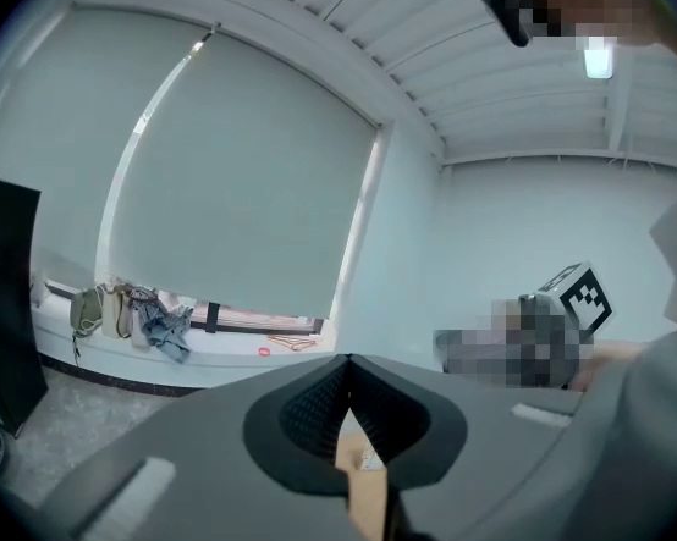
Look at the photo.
which of the spot at pixel (433, 323) and the spot at pixel (335, 248) does the camera see from farther away
the spot at pixel (433, 323)
Would you say the spot at pixel (365, 158) sits under 3.6 m away from the camera?
yes
Depth reading at the spot at pixel (451, 243)? Give it in m.
1.88 m
Is the spot at pixel (326, 142) less than 3 m from the camera?
yes
Guess how far the spot at pixel (286, 150) is from the lens. Give it in m.
1.18 m
What's the camera's distance to the spot at pixel (276, 235)? Give it in m.
1.27 m
Any idea how far the spot at pixel (276, 235) is from the spot at pixel (286, 150)? Give it in m.
0.63 m
